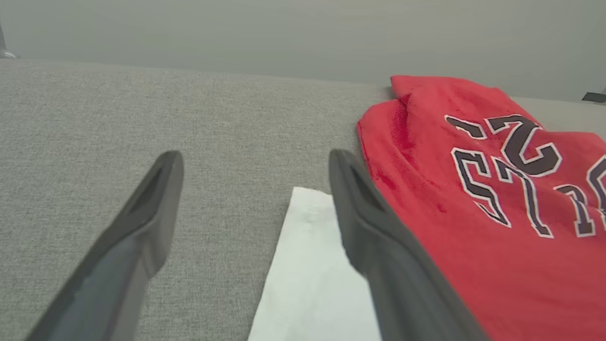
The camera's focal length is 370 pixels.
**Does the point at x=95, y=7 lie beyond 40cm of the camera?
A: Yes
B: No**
A

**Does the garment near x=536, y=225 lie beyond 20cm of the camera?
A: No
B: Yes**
B

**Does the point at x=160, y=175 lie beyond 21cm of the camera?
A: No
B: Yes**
A

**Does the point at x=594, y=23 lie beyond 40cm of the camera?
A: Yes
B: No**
A

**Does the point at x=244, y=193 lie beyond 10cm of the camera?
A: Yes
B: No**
A

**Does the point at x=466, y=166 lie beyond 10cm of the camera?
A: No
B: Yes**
B

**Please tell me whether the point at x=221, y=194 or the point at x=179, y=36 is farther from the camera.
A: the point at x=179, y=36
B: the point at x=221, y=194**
A

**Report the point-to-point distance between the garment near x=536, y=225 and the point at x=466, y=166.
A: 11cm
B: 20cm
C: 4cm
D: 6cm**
D

